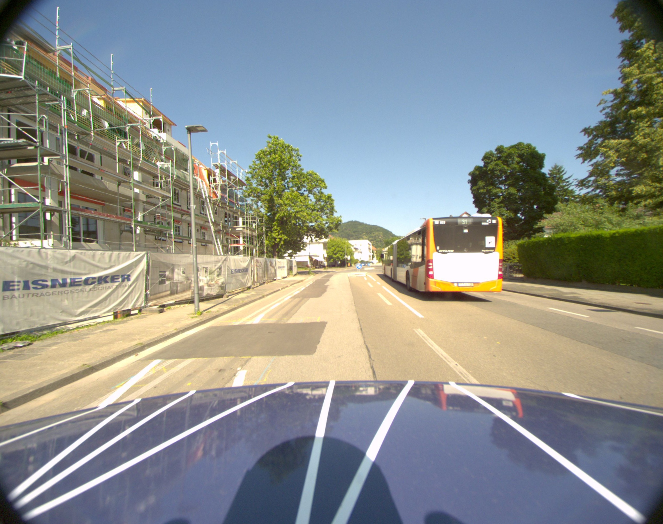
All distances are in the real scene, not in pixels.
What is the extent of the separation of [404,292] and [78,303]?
11.6 m

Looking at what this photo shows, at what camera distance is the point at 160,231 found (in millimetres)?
13135

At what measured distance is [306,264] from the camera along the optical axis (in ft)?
190

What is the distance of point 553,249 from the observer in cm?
1167

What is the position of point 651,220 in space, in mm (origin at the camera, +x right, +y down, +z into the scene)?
(15337, -2102, 11187)

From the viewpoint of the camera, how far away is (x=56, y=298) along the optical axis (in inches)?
213

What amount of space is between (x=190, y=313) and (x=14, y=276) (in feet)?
13.3

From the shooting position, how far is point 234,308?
30.0 ft

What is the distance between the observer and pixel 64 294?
18.2ft

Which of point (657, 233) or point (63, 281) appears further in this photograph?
point (657, 233)

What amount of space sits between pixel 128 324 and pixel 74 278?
5.97ft

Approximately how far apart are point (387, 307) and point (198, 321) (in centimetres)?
602

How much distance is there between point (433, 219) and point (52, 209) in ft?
46.6

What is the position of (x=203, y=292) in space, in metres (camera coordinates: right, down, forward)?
(-5.30, 1.12, 9.53)

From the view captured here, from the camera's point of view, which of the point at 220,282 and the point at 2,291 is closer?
the point at 2,291

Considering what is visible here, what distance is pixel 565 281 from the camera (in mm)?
11570

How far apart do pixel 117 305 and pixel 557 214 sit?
19.6 metres

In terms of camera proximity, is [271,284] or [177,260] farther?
[271,284]

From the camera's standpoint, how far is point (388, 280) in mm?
18670

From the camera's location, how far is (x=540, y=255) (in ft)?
40.9

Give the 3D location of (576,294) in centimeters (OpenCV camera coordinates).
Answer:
(980, 119, 937)

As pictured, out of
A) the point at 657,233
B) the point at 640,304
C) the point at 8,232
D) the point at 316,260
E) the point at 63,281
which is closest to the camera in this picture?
the point at 63,281

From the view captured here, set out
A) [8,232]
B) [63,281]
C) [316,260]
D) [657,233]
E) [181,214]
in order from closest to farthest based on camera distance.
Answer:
[63,281] < [657,233] < [8,232] < [181,214] < [316,260]
